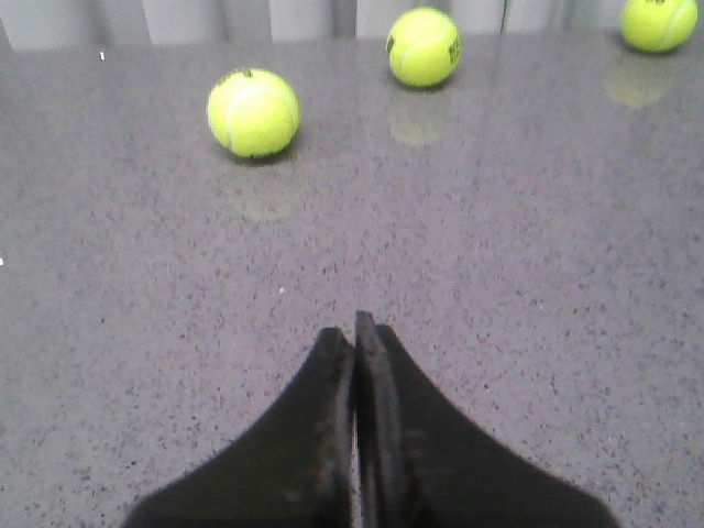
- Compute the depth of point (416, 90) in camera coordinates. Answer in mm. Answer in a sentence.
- From the viewpoint of this photo, point (416, 90) is 501 mm away.
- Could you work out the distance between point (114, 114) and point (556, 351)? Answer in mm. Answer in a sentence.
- The 3D distance between point (114, 114) and point (556, 351) comes to 421 mm.
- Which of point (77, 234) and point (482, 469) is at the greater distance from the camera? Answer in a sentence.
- In this photo, of point (77, 234) and point (482, 469), the more distant one is point (77, 234).
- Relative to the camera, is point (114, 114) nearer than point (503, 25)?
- yes
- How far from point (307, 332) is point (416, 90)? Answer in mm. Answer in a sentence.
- As the crow flies, point (416, 90) to point (307, 332) is 291 mm.
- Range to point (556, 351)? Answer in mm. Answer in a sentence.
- Point (556, 351) sits 280 mm from the camera.
